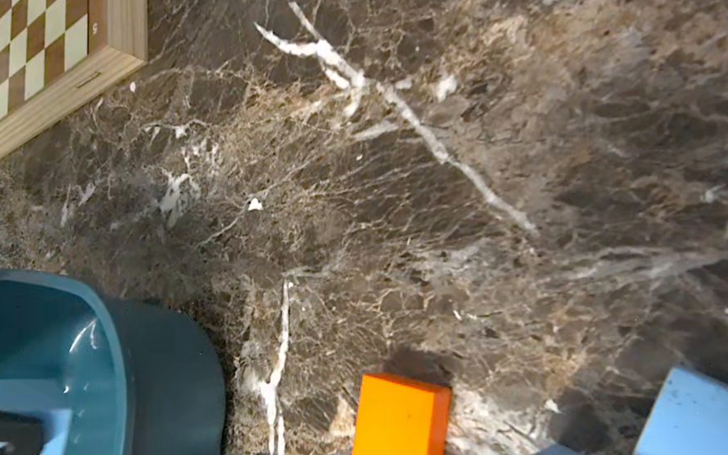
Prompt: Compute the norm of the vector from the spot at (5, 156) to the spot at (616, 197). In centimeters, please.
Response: Around 44.1 cm.

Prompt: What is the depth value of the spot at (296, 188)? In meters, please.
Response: The spot at (296, 188) sits about 0.248 m away.

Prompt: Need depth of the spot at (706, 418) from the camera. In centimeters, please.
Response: 14.6 cm, roughly.

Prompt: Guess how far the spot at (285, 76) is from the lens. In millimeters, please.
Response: Around 261 mm.

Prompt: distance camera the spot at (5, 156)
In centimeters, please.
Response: The camera is 42.0 cm from the spot at (5, 156).

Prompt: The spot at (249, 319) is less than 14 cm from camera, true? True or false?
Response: False

